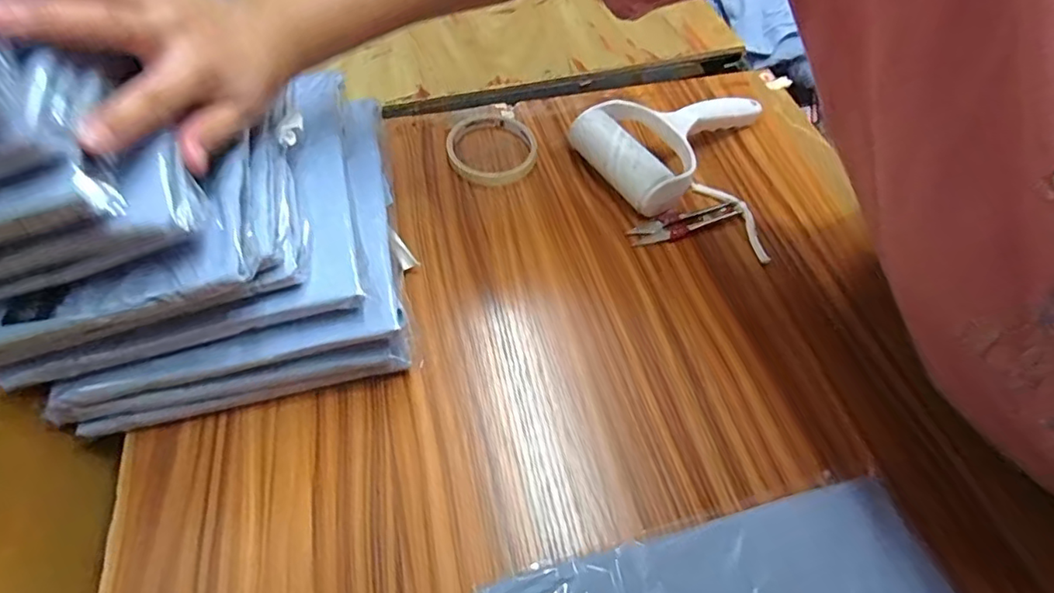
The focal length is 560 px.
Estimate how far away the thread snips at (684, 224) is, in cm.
47.9
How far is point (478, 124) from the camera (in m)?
0.519
